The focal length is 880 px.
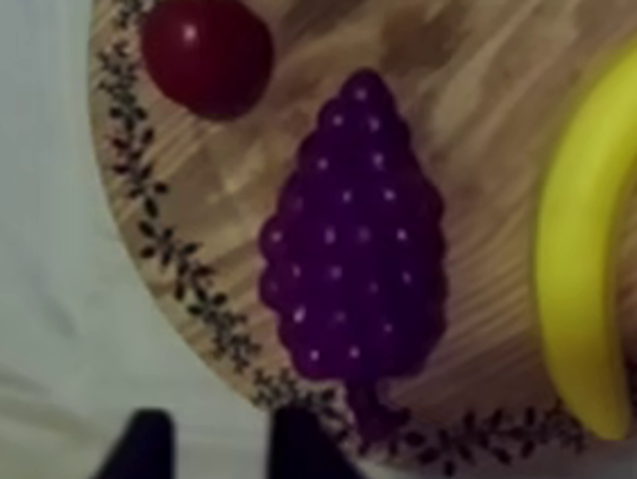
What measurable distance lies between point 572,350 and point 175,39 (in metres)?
0.192

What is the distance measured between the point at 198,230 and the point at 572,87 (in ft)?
0.574

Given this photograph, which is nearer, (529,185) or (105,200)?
(529,185)

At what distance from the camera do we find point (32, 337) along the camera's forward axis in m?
0.449

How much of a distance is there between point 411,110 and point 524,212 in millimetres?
62

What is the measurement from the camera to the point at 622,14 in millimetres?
317

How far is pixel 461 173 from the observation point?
350 mm

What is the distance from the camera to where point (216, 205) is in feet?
1.277

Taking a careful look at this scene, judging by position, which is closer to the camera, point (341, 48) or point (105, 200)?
point (341, 48)

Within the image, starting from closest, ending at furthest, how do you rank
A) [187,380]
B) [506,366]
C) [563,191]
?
[563,191] < [506,366] < [187,380]

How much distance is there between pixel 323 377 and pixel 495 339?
73 mm

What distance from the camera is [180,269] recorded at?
0.397 meters

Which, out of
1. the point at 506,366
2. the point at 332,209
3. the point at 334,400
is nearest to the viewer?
the point at 332,209

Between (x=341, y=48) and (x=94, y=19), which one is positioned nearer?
(x=341, y=48)

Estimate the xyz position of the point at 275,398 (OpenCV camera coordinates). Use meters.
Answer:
(-0.019, 0.070, 0.386)

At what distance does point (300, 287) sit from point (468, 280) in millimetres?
72

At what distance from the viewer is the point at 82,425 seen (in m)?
0.444

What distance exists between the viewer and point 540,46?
13.05 inches

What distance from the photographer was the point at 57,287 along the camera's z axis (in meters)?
0.438

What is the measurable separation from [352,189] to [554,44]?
0.099m

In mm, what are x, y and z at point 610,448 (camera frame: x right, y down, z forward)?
(122, 84, 339)

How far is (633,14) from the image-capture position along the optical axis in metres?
0.315

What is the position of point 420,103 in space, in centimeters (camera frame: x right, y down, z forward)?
(4.2, -5.5, 35.4)
